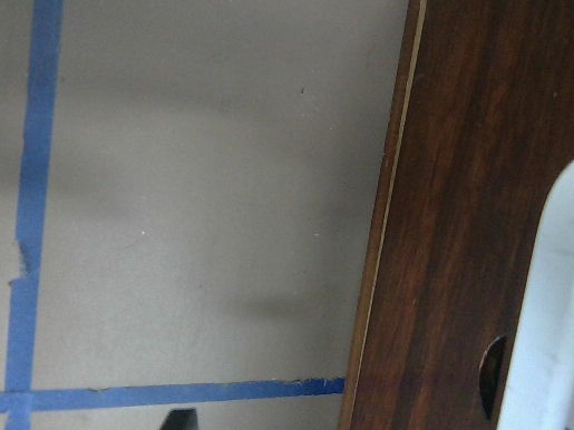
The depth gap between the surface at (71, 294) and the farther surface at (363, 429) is 0.038 meters.
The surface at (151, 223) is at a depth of 0.233 meters.
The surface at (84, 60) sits 0.212 meters from the camera.
